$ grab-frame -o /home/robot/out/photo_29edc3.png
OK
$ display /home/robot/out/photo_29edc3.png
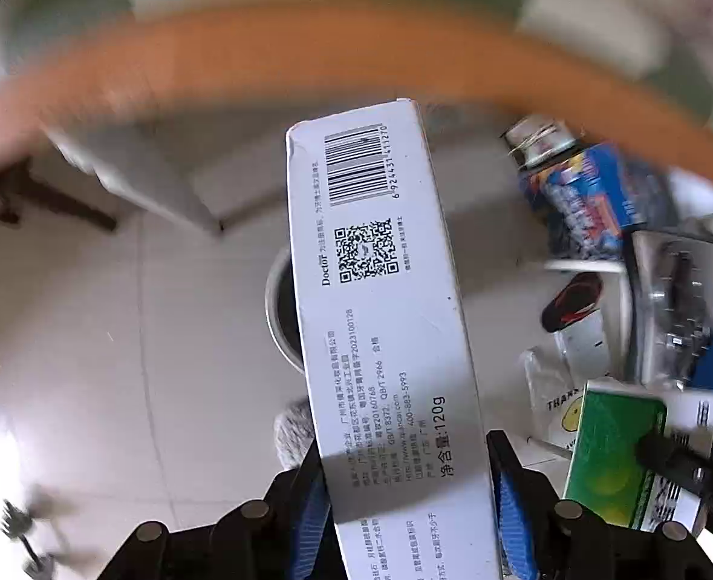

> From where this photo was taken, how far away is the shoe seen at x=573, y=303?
I'd estimate 89.0 cm.
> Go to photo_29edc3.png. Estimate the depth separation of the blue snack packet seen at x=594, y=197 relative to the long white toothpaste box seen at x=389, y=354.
57.3 cm, approximately.
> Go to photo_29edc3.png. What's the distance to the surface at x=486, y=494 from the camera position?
It's 7.9 cm away.
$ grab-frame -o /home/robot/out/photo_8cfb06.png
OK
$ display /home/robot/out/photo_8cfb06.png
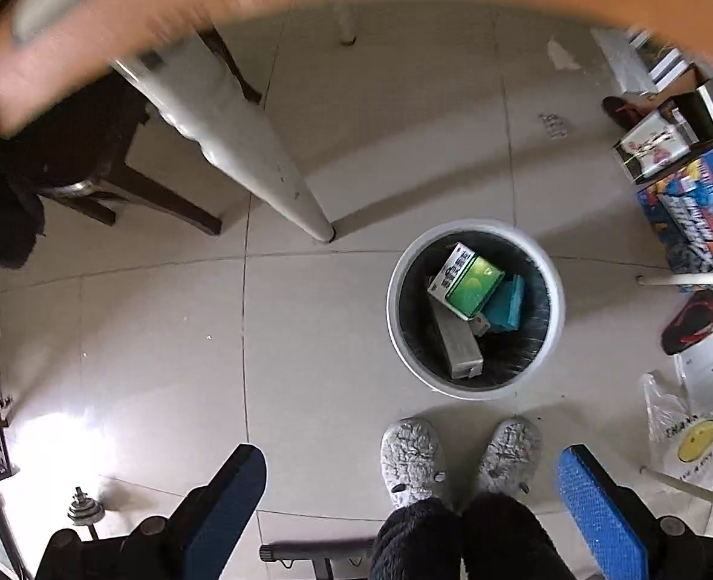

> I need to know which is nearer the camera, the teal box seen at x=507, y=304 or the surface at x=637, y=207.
the teal box seen at x=507, y=304
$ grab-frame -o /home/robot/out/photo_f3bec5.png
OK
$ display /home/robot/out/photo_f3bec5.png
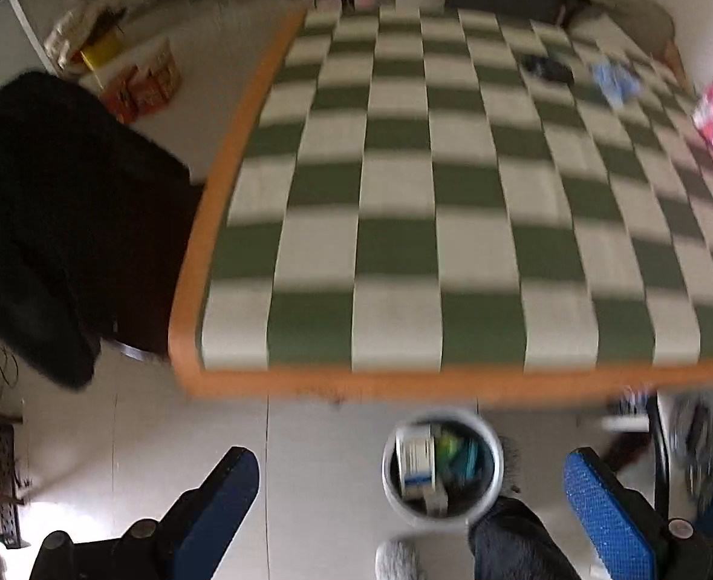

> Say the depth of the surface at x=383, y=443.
About 95.5 cm from the camera.
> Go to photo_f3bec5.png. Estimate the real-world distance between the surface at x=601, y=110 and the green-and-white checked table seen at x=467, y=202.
It's about 31.9 cm.
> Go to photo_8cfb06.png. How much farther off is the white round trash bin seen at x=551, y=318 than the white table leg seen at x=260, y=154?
Something like 11.0 cm.
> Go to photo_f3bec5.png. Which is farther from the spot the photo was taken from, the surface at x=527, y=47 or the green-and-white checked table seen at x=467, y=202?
The surface at x=527, y=47 is farther.
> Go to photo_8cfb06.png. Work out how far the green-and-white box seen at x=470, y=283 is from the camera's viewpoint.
Roughly 51.0 cm from the viewpoint.
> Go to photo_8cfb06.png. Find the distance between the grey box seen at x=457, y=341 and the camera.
The depth is 52.3 cm.
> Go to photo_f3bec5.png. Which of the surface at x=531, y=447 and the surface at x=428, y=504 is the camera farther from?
I think the surface at x=531, y=447.
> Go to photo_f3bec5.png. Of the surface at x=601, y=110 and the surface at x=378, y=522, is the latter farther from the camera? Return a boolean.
True
